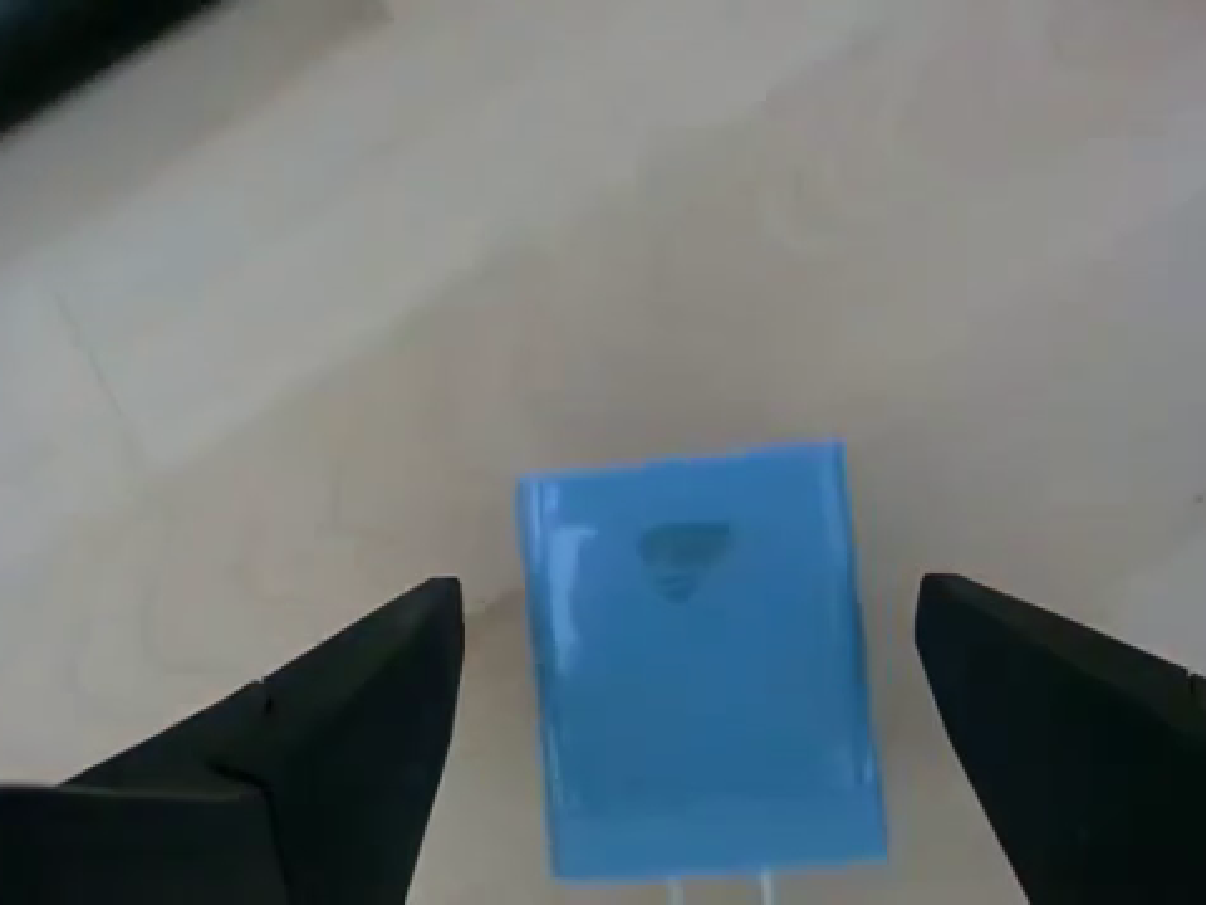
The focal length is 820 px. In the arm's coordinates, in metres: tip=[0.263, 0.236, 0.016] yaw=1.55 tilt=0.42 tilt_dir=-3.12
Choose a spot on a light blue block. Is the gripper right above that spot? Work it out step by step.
Light blue block: pixel (687, 551)
Spot straight below the gripper: (687, 603)
Offset right in the image ≈ 0.000 m
Offset up in the image ≈ 0.007 m
Image right, in the arm's axes = (cos(yaw), sin(yaw)) = (cos(1.55), sin(1.55)) = (0.021, 1.000)
Image up, in the arm's axes = (-sin(yaw), cos(yaw)) = (-1.000, 0.021)
Move = offset right × image right + offset up × image up = 0.000 × (0.021, 1.000) + 0.007 × (-1.000, 0.021) = (-0.007, 0.000) m
New position = tip + move = (0.263, 0.236) + (-0.007, 0.000) = (0.256, 0.236) m
Distance to move = √((-0.007)² + 0.000²) = 0.007 m
Lined up (within 0.02 m)? 0.007 < 0.02, so yes
